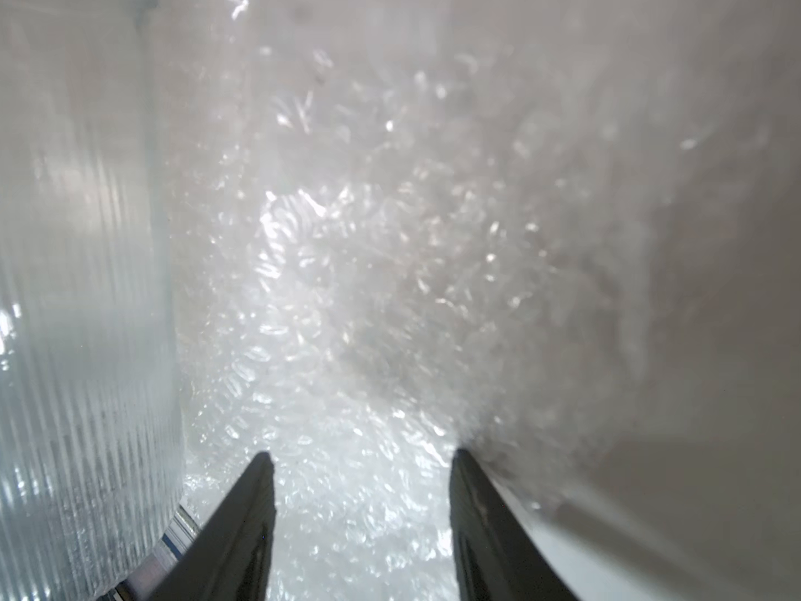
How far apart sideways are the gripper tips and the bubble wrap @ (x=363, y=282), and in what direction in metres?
Right by 0.003 m
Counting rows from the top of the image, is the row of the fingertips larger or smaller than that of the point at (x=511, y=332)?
Larger
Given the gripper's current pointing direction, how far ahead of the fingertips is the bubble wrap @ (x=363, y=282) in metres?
0.016 m
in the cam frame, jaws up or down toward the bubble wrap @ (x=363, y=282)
Up
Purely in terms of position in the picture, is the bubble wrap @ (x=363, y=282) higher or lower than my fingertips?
Higher
